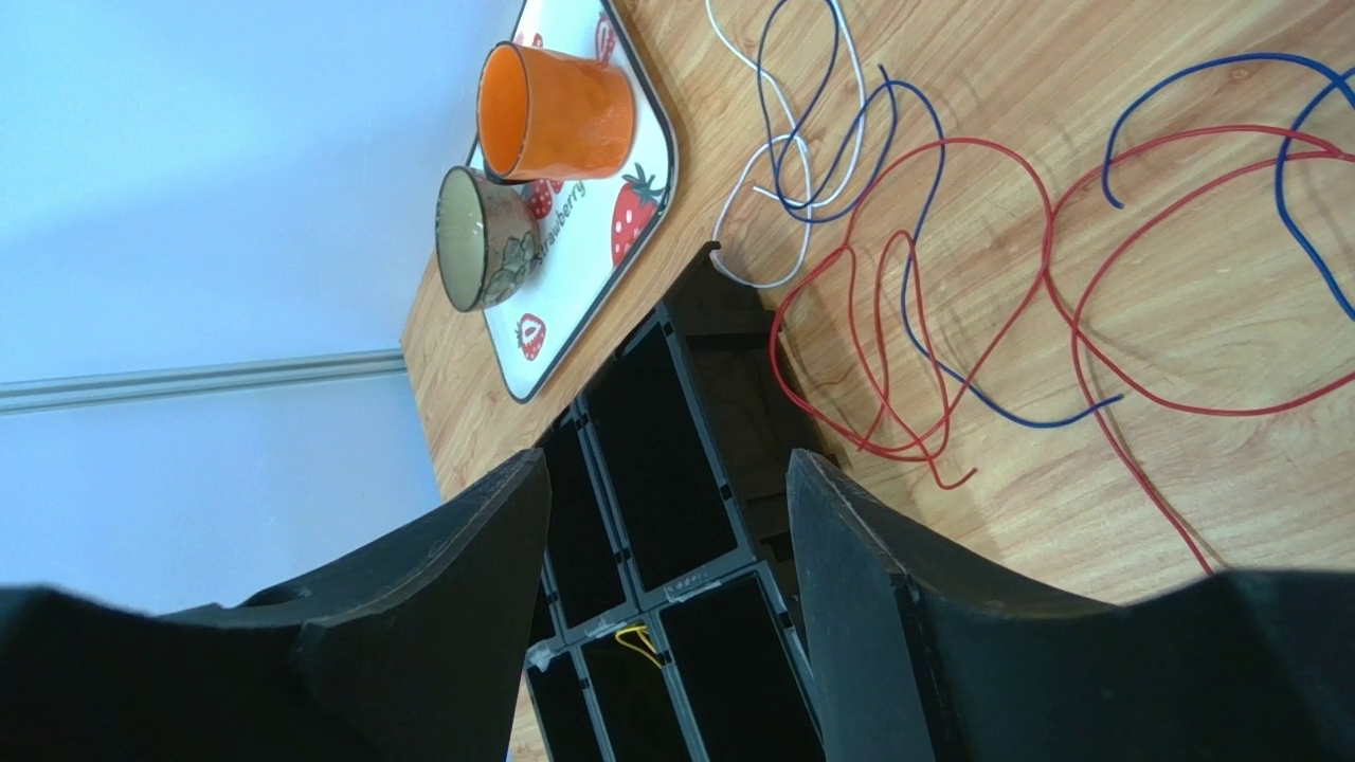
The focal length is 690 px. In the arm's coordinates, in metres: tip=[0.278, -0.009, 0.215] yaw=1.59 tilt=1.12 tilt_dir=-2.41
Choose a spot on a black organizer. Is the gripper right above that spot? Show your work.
Black organizer: pixel (670, 442)
Going straight down, the gripper lands at: (1083, 378)
Offset right in the image ~ -0.242 m
Offset up in the image ~ -0.064 m
Image right, in the arm's axes = (cos(yaw), sin(yaw)) = (cos(1.59), sin(1.59)) = (-0.019, 1.000)
Image up, in the arm's axes = (-sin(yaw), cos(yaw)) = (-1.000, -0.019)
Move = offset right * image right + offset up * image up = -0.242 * (-0.019, 1.000) + (-0.064) * (-1.000, -0.019) = (0.069, -0.241) m
New position = tip + move = (0.278, -0.009) + (0.069, -0.241) = (0.347, -0.250) m
Distance to move = sqrt(0.069**2 + (-0.241)**2) = 0.251 m
Lined up (within 0.02 m)? 0.251 >= 0.02, so no
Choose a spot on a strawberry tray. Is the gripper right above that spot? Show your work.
Strawberry tray: pixel (599, 215)
Going straight down, the gripper lands at: (1083, 378)
Offset right in the image ~ -0.359 m
Offset up in the image ~ 0.096 m
Image right, in the arm's axes = (cos(yaw), sin(yaw)) = (cos(1.59), sin(1.59)) = (-0.019, 1.000)
Image up, in the arm's axes = (-sin(yaw), cos(yaw)) = (-1.000, -0.019)
Move = offset right * image right + offset up * image up = -0.359 * (-0.019, 1.000) + 0.096 * (-1.000, -0.019) = (-0.089, -0.361) m
New position = tip + move = (0.278, -0.009) + (-0.089, -0.361) = (0.189, -0.370) m
Distance to move = sqrt((-0.089)**2 + (-0.361)**2) = 0.372 m
Lined up (within 0.02 m)? 0.372 >= 0.02, so no
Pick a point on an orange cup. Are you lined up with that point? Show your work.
Orange cup: pixel (557, 102)
Going straight down, the gripper lands at: (1083, 378)
Offset right in the image ~ -0.296 m
Offset up in the image ~ 0.159 m
Image right, in the arm's axes = (cos(yaw), sin(yaw)) = (cos(1.59), sin(1.59)) = (-0.019, 1.000)
Image up, in the arm's axes = (-sin(yaw), cos(yaw)) = (-1.000, -0.019)
Move = offset right * image right + offset up * image up = -0.296 * (-0.019, 1.000) + 0.159 * (-1.000, -0.019) = (-0.153, -0.299) m
New position = tip + move = (0.278, -0.009) + (-0.153, -0.299) = (0.125, -0.308) m
Distance to move = sqrt((-0.153)**2 + (-0.299)**2) = 0.336 m
Lined up (within 0.02 m)? 0.336 >= 0.02, so no
